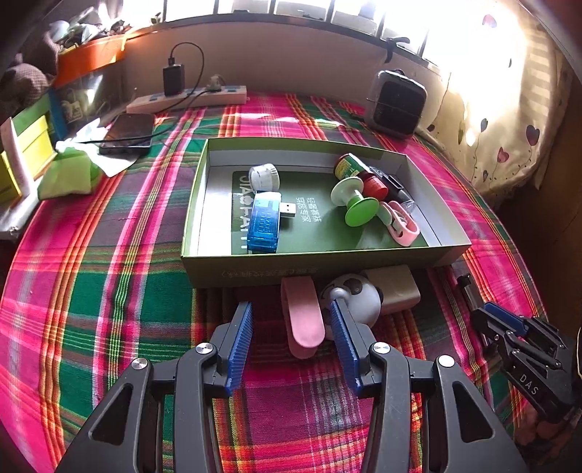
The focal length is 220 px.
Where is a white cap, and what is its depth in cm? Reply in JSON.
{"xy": [264, 175], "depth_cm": 17.9}
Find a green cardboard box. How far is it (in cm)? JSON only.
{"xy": [255, 260], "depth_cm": 11.8}
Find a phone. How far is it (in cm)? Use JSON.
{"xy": [127, 134], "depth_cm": 21.9}
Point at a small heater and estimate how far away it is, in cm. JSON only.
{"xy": [397, 103], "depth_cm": 32.5}
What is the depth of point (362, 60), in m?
0.402
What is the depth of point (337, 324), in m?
0.102
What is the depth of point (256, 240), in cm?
15.0
